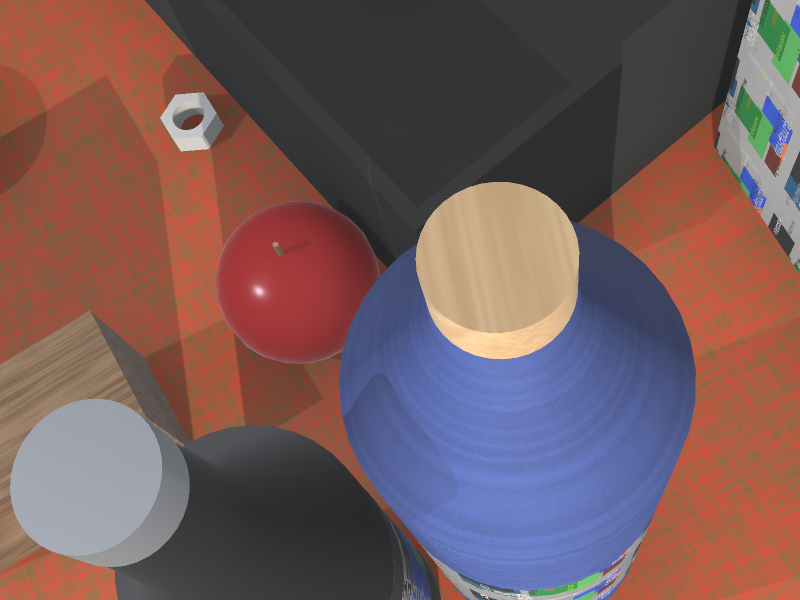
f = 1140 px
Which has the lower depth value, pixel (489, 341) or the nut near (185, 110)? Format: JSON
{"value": "pixel (489, 341)"}
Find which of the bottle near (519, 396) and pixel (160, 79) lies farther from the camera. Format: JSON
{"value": "pixel (160, 79)"}
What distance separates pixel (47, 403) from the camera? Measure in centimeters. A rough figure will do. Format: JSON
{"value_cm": 48}
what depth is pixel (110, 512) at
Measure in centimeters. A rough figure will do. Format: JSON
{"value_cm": 21}
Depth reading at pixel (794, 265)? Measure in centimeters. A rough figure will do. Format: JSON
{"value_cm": 52}
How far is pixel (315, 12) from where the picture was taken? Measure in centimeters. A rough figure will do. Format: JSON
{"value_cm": 60}
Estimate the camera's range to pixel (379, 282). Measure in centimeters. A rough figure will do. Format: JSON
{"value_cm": 29}
